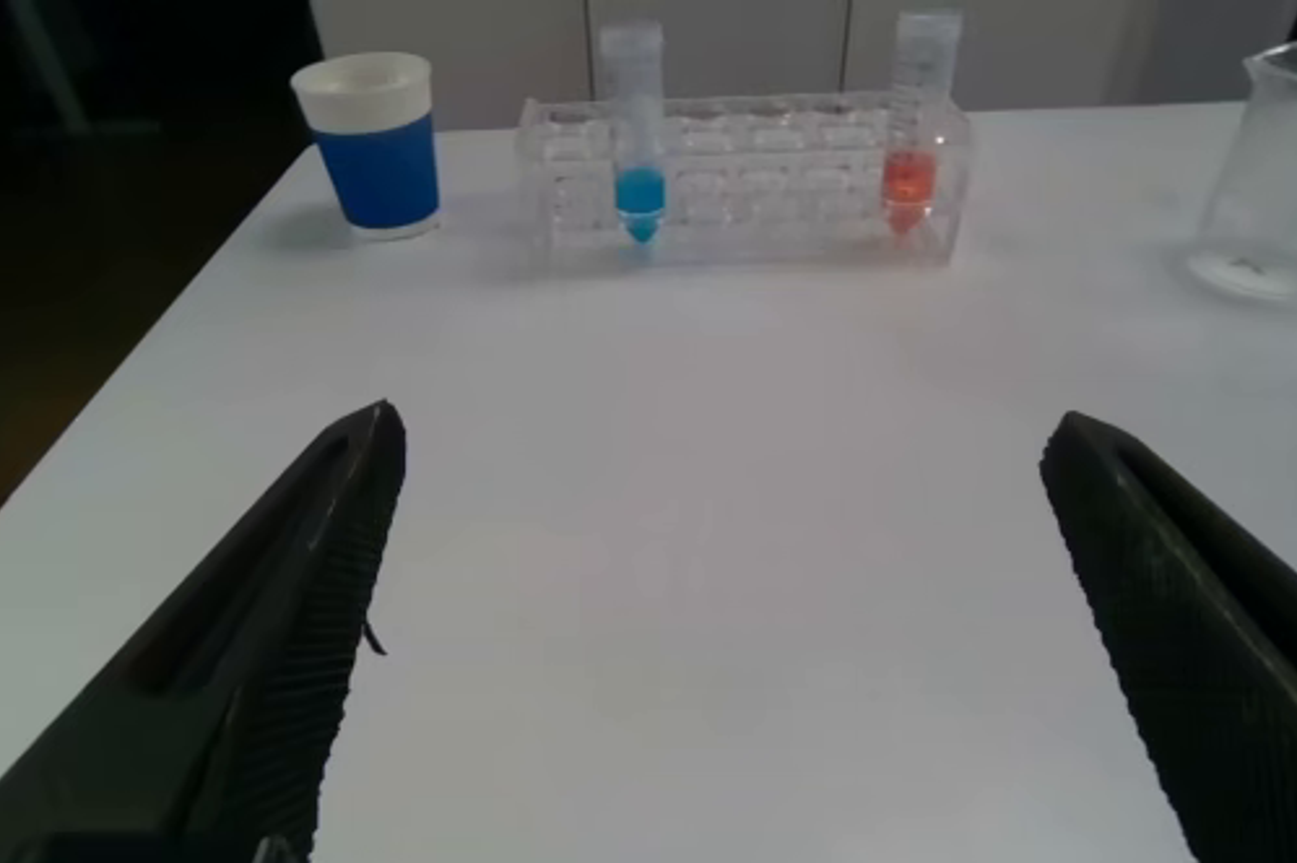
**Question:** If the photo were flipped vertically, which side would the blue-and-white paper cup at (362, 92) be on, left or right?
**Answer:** left

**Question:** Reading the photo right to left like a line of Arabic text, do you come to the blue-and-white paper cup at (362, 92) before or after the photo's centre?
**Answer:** after

